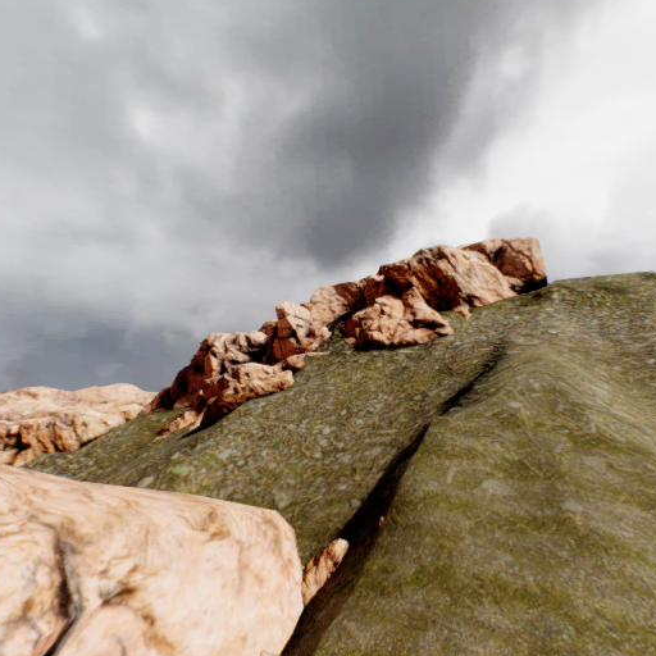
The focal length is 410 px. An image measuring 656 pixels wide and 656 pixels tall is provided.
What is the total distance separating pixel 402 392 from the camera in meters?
38.5

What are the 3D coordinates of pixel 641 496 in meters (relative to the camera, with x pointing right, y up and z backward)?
(11.48, -6.20, -13.90)

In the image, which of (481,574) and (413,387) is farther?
(413,387)

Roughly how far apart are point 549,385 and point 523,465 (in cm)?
783

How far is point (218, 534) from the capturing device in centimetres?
1326

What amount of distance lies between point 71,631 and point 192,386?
62.3 m

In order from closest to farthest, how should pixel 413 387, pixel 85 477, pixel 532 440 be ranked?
1. pixel 532 440
2. pixel 413 387
3. pixel 85 477

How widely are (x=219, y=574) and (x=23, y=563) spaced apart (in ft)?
18.6

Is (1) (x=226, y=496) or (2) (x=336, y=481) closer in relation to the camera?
(2) (x=336, y=481)

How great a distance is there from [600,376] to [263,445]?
1075 inches

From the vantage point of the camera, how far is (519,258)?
6332 centimetres

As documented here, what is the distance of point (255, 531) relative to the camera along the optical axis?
14697 mm

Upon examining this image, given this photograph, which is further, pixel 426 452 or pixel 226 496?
pixel 226 496

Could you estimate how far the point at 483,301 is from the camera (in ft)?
191

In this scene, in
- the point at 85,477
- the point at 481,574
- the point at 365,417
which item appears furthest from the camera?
the point at 85,477

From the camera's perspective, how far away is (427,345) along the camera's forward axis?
164 feet

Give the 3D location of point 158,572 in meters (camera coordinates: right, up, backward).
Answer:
(-4.46, -6.51, -10.82)

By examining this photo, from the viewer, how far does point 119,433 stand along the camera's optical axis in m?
62.3

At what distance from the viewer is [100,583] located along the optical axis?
951 centimetres

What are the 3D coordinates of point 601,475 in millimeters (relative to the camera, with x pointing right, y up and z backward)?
(10758, -5846, -15062)

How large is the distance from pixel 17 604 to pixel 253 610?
23.0 ft

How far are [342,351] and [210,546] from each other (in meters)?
41.9

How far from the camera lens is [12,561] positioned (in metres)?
7.97
